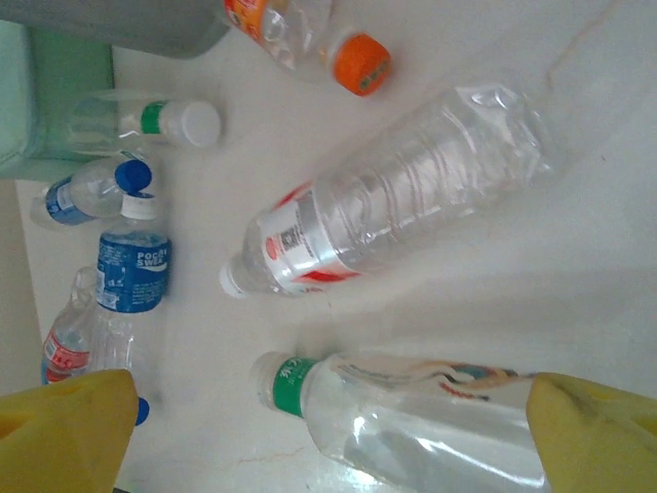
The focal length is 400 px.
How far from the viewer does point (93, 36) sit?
31.7 centimetres

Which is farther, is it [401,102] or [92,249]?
[92,249]

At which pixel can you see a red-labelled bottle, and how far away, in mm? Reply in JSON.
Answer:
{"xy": [389, 205], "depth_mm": 189}

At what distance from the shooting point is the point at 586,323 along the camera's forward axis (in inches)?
7.62

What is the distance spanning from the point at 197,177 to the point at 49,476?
339 millimetres

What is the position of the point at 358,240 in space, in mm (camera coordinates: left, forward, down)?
(-17, 208, -3)

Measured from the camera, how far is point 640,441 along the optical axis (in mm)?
63

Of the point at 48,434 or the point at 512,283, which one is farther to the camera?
the point at 512,283

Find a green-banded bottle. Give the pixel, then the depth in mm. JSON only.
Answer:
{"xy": [411, 420], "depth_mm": 194}

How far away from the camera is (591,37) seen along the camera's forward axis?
0.603 ft

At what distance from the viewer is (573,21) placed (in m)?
0.19

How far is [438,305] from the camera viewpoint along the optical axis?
0.24 metres

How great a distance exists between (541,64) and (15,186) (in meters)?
0.93

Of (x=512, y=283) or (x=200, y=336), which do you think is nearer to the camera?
(x=512, y=283)

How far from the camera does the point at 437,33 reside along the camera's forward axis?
0.23 meters

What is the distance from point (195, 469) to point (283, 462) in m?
0.14

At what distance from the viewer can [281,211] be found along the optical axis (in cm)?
23.1

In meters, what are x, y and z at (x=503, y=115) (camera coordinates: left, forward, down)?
(-0.070, 0.159, -0.052)

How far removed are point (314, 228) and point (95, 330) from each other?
0.31 meters
